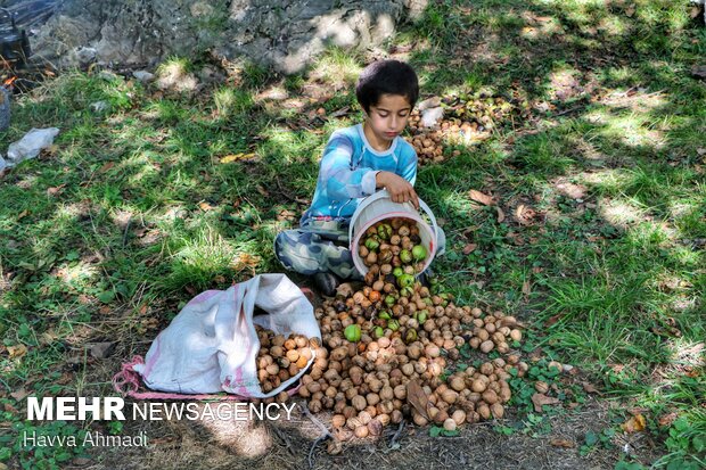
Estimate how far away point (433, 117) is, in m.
4.980
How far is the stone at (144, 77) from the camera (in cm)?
569.1
